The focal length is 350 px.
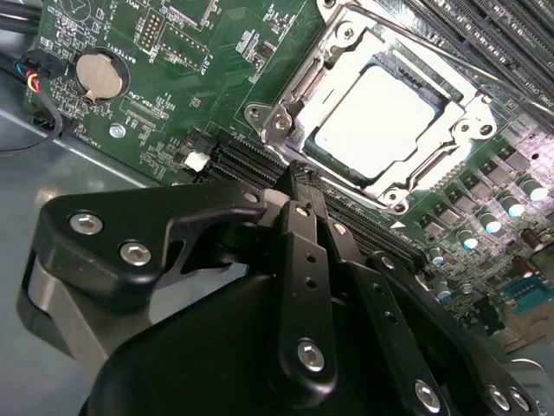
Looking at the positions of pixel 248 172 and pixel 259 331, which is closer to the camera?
pixel 259 331

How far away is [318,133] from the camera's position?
15.7 centimetres

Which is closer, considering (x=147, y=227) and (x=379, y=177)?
(x=147, y=227)

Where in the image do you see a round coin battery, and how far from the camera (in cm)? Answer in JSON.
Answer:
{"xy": [97, 74], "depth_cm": 14.9}

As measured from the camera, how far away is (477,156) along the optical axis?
16.8 cm

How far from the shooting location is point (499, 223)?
18.1 centimetres

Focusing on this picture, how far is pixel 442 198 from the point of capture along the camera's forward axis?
184mm

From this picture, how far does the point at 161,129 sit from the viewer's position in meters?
0.169

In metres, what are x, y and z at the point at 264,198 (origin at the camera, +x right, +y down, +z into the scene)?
(-0.004, -0.003, 0.117)

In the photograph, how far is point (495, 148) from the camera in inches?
6.52

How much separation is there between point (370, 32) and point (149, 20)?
9.1 cm

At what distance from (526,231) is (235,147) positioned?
168 mm

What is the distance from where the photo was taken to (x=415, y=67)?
0.462 ft

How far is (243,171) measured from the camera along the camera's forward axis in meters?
0.176

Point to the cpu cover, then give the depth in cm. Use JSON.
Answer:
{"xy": [467, 117], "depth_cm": 15.3}

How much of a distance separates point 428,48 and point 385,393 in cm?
13.2

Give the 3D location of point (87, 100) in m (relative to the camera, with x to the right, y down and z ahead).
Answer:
(-0.089, -0.050, 0.162)

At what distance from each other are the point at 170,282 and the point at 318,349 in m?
0.048

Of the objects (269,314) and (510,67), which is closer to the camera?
(269,314)
